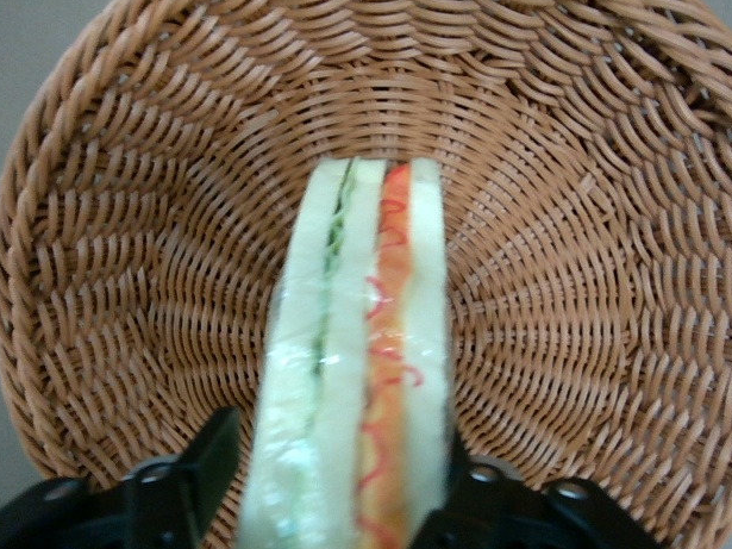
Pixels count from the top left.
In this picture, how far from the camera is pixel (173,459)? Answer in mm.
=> 121mm
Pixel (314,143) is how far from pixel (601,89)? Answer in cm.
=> 10.9cm
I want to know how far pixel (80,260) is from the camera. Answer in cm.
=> 18.0cm
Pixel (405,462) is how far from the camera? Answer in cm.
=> 11.4cm
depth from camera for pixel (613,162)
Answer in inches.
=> 7.1in
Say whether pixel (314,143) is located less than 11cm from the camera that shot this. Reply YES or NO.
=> NO
